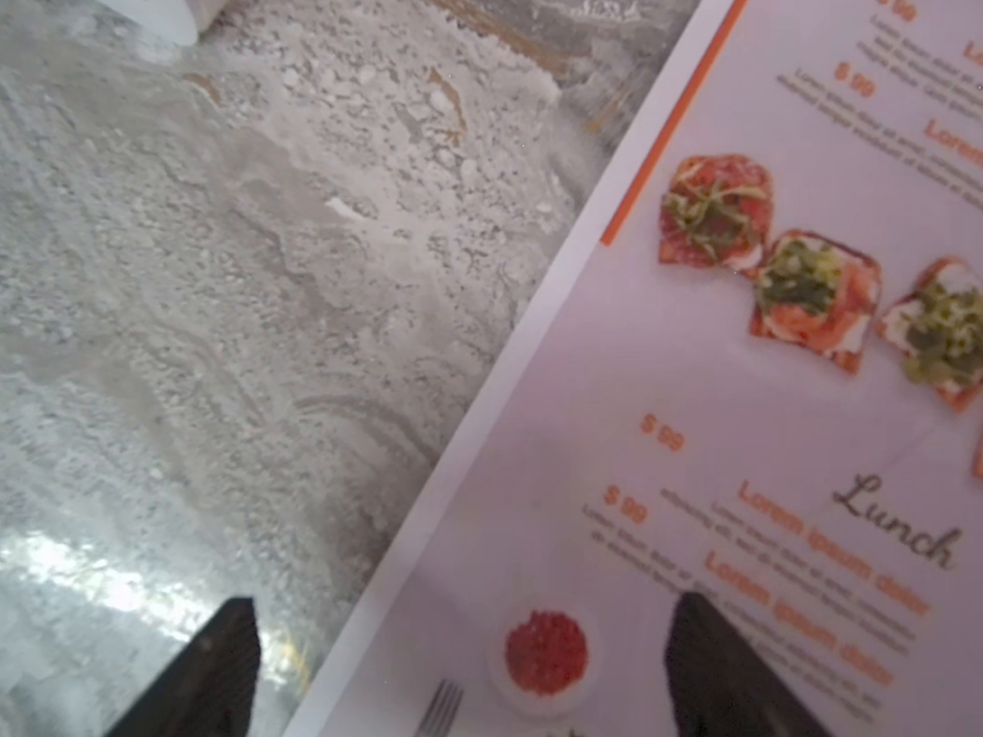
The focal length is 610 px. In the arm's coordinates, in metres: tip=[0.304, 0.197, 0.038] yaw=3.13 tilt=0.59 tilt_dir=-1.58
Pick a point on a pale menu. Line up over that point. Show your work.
Pale menu: at (902, 383)
Going straight down, the gripper lands at: (459, 577)
Error right in the image: about 0.089 m
Error up in the image: about 0.036 m
Image right, in the arm's axes = (cos(yaw), sin(yaw)) = (cos(3.13), sin(3.13)) = (-1.000, 0.012)
Image up, in the arm's axes = (-sin(yaw), cos(yaw)) = (-0.012, -1.000)
Move = error right * image right + error up * image up = 0.089 * (-1.000, 0.012) + 0.036 * (-0.012, -1.000) = (-0.089, -0.035) m
Goal = tip + move = (0.304, 0.197) + (-0.089, -0.035) = (0.215, 0.162) m
Distance to move = sqrt((-0.089)^2 + (-0.035)^2) = 0.096 m
Lined up to begin with (within 0.02 m)? 0.096 >= 0.02, so no
